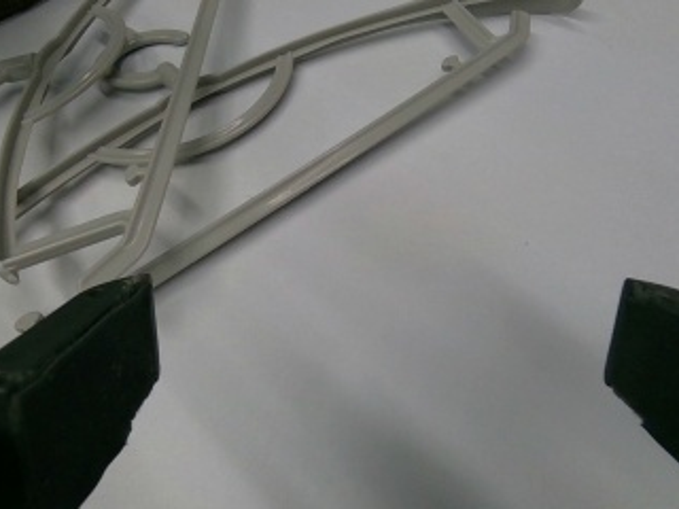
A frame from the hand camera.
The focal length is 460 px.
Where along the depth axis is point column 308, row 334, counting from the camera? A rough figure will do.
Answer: 17 cm
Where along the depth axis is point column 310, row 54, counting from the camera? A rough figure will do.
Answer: 27 cm
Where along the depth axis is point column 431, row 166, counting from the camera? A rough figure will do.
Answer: 22 cm
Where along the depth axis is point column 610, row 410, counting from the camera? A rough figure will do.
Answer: 15 cm
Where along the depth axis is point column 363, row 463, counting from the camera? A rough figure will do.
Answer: 15 cm
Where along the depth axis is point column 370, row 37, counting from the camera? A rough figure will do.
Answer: 28 cm
